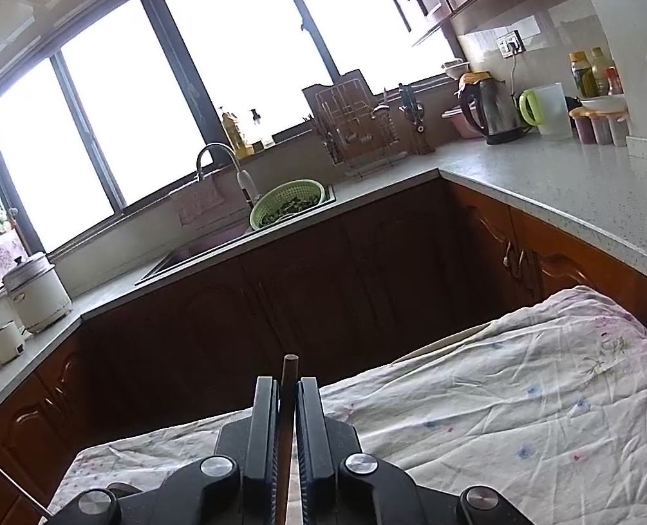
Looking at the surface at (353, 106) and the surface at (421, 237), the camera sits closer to the surface at (421, 237).
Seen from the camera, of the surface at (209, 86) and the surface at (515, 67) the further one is the surface at (209, 86).
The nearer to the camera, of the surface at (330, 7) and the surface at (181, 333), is the surface at (181, 333).
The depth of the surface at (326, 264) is 1.3 m.
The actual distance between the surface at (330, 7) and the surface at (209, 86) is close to 0.7 m.
